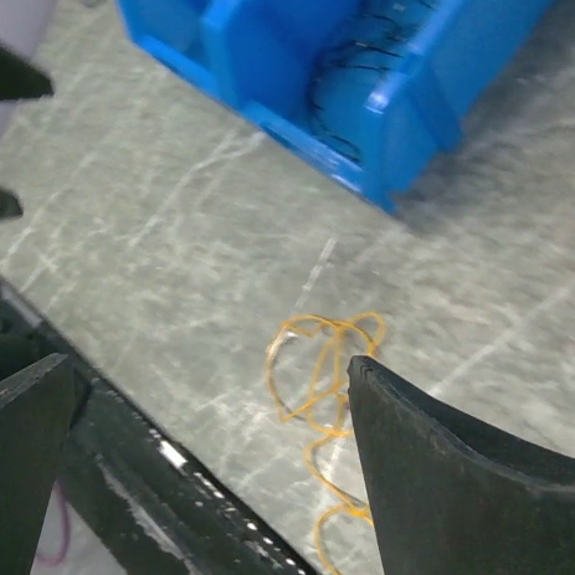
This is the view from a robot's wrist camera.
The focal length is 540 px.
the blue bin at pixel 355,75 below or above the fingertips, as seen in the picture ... Above.
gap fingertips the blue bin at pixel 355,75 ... 34.9 cm.
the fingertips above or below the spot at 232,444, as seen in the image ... Above.
